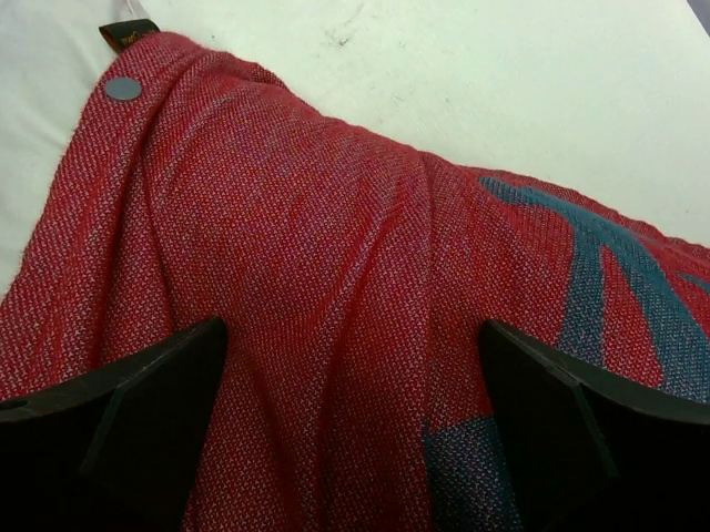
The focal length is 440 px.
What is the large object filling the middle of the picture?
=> It is a piece of red woven fabric with folds in it.
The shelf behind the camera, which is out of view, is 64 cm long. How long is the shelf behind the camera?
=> 64 cm
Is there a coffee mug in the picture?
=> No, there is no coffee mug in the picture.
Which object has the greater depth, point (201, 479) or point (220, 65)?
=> point (220, 65)
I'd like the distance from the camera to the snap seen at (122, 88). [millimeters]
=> 162mm
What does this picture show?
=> Two dark gripper fingers are over a crumpled red cloth with blue-grey markings, which lies on a pale surface.
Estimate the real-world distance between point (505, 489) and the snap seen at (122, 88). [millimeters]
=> 187mm
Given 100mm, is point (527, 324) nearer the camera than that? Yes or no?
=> no
